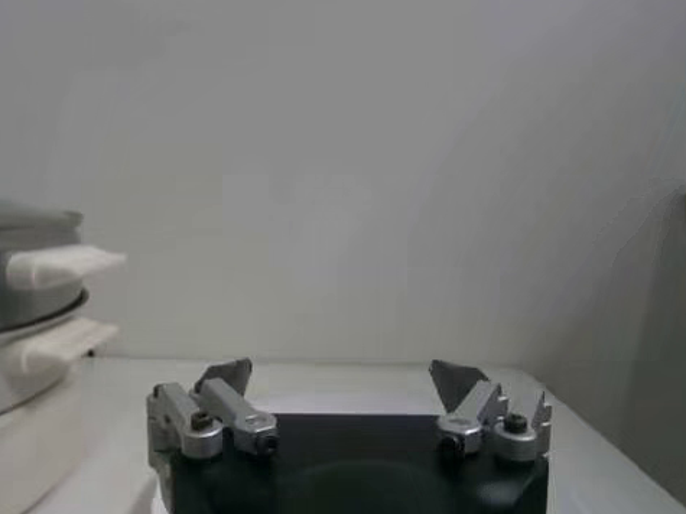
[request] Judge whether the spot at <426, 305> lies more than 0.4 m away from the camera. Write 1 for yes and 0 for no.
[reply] 1
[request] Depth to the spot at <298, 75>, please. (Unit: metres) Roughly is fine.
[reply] Approximately 0.63 m
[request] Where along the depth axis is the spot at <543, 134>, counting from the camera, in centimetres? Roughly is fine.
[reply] Approximately 66 cm
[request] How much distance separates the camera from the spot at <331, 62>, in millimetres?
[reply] Approximately 632 mm
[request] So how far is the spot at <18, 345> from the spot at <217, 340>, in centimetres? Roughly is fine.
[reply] Approximately 38 cm
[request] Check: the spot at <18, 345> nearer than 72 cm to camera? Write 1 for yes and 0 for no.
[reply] 1
